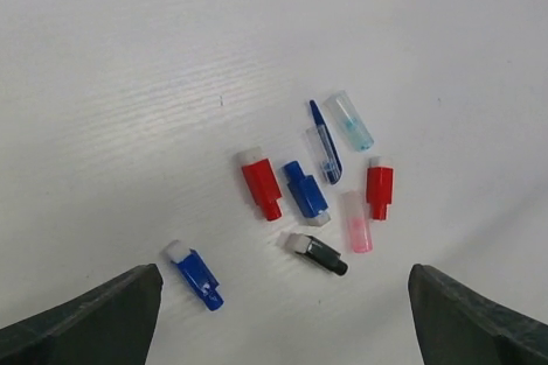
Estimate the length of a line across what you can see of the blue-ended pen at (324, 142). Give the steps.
Physical span ≈ 4.8 cm
Endpoints: (315, 103), (335, 182)
Apparent span = √((335 - 315)² + (182 - 103)²) = 81 px
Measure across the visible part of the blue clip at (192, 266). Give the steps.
Physical span ≈ 4.1 cm
Endpoints: (173, 241), (221, 306)
Apparent span = √((221 - 173)² + (306 - 241)²) = 81 px
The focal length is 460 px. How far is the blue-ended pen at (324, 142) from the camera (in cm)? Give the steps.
Depth = focal length × physical span / apparent span = 460 × 4.8 / 81 = 27.3 cm
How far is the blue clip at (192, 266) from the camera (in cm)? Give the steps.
Depth = focal length × physical span / apparent span = 460 × 4.1 / 81 = 23.3 cm
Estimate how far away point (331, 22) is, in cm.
27.4
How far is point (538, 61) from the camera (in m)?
0.385
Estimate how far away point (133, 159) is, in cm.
21.8
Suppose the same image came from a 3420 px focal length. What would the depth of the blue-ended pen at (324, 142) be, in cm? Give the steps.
Depth = focal length × physical span / apparent span = 3420 × 4.8 / 81 = 202.7 cm
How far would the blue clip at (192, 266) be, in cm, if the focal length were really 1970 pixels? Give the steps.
Depth = focal length × physical span / apparent span = 1970 × 4.1 / 81 = 99.7 cm
